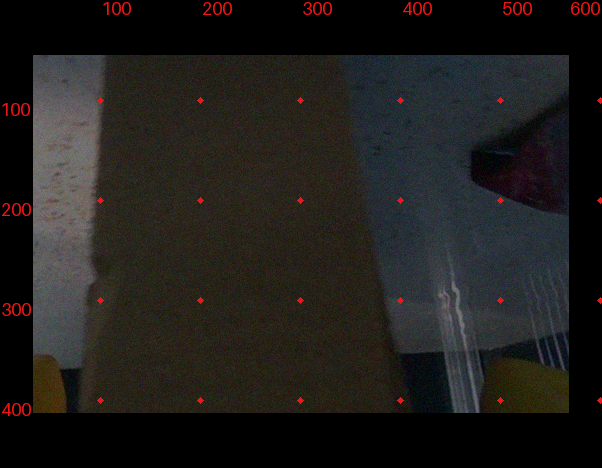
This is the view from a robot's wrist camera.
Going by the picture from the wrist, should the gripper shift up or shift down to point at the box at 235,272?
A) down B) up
B

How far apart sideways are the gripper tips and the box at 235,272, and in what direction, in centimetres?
0.5 cm to the left

